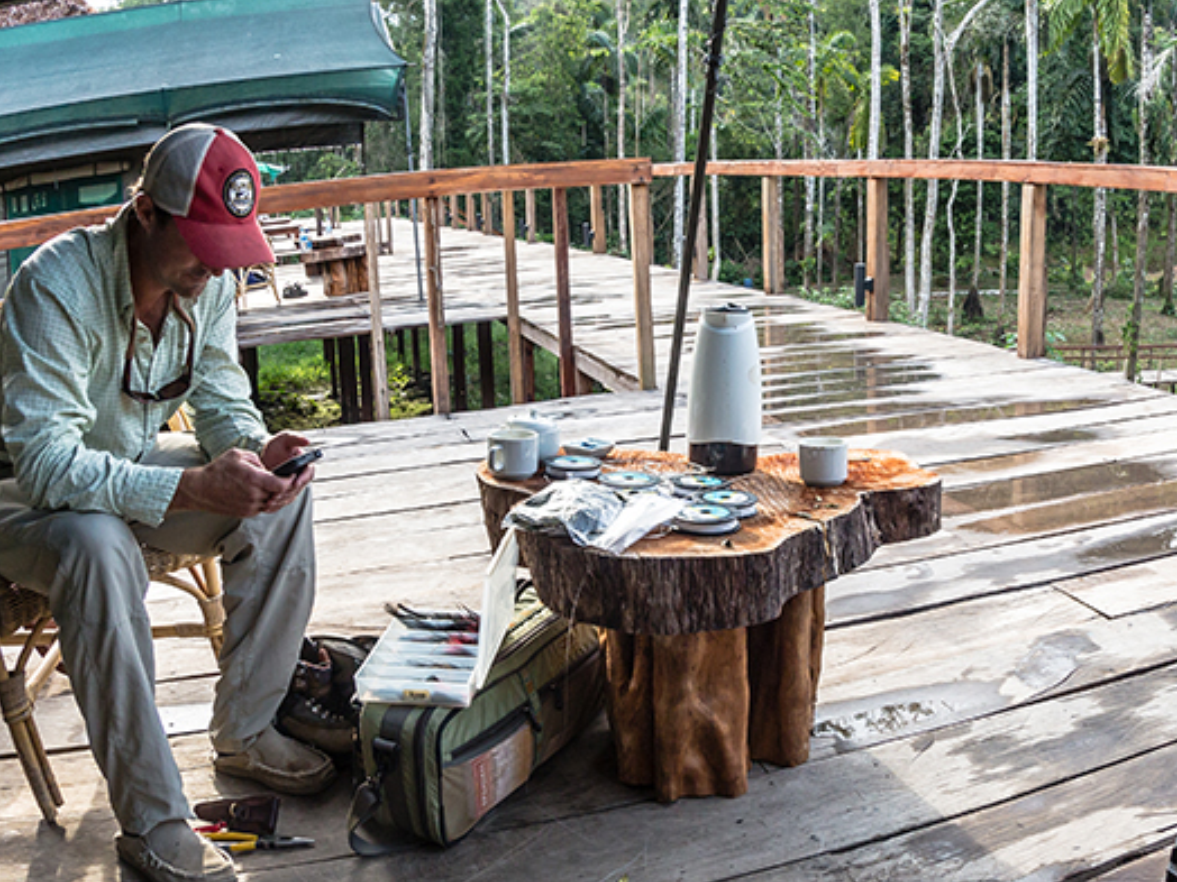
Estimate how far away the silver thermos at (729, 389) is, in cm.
260.4
